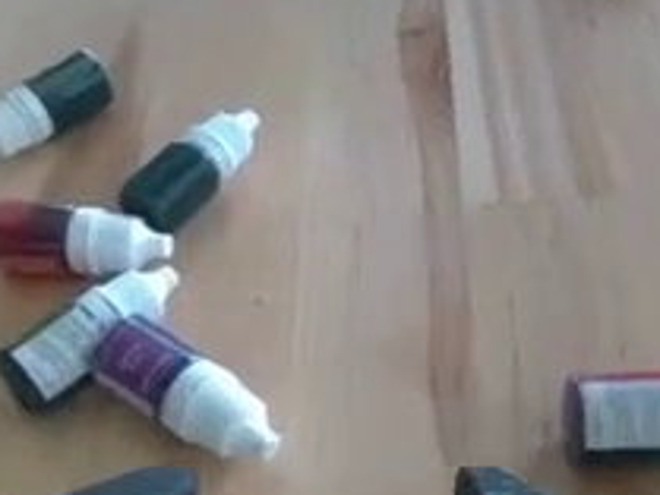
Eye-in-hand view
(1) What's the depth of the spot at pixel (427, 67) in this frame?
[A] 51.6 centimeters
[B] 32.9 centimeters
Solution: B
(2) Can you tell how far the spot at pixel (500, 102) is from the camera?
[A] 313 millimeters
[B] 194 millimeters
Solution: A
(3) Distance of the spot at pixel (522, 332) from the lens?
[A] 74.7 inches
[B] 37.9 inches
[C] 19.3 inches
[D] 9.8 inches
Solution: D
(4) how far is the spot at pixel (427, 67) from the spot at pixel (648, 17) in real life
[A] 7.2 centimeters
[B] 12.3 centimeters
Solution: A
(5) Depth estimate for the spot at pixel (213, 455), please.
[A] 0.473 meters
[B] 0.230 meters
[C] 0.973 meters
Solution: B
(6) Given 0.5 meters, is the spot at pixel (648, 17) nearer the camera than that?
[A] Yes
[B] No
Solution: A
